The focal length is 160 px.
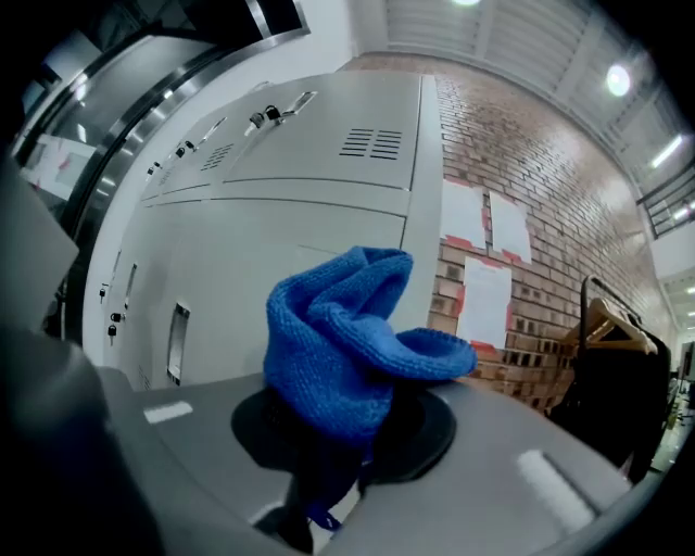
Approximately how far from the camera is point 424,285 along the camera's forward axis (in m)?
0.12

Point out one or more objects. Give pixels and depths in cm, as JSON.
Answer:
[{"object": "bunched blue cloth", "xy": [338, 349], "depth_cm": 6.3}]

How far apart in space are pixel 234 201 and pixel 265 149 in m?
0.10

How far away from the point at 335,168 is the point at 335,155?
0.080 ft

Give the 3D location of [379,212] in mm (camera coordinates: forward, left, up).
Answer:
(141, -28, 58)

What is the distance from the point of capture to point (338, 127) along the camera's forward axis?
18.3 cm

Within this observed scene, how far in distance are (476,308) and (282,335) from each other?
0.63 metres

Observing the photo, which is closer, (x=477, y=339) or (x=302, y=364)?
(x=302, y=364)

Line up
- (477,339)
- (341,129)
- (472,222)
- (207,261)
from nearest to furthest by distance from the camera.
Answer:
(207,261) → (341,129) → (477,339) → (472,222)

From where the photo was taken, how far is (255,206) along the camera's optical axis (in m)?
0.17

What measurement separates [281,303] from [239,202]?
0.591ft

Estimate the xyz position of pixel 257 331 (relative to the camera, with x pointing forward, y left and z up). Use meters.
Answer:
(0.130, 0.080, -0.049)

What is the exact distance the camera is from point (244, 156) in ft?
0.66

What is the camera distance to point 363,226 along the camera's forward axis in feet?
0.46

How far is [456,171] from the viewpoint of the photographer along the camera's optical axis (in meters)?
0.63

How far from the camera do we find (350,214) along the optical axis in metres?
0.14

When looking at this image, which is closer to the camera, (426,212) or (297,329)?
(297,329)

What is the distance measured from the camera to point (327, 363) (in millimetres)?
60
